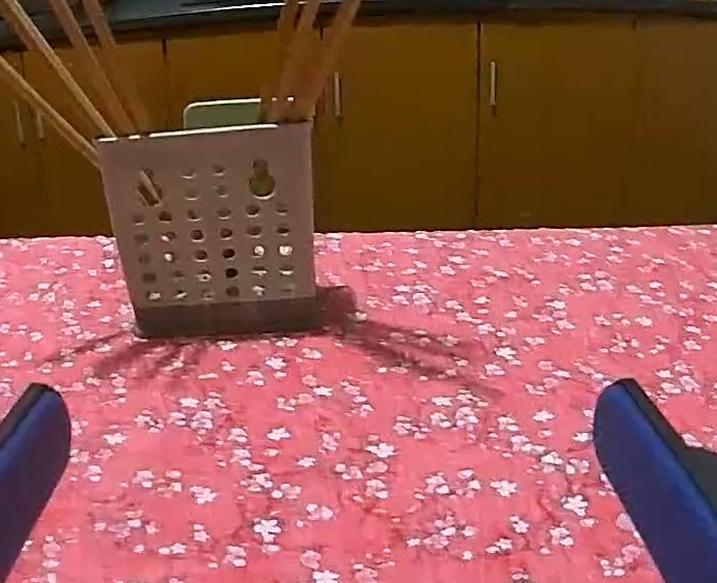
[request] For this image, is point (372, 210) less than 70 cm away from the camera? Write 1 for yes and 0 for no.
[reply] 0
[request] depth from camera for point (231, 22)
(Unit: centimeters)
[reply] Close to 136.0 cm.
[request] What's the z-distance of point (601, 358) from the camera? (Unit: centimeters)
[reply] I'd say 38.6 cm.
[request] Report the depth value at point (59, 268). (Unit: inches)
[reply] Depth: 19.9 in.
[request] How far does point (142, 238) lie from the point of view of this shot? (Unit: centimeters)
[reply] About 38.8 cm from the camera.
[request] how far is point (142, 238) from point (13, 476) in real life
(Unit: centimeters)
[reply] About 31.9 cm apart.
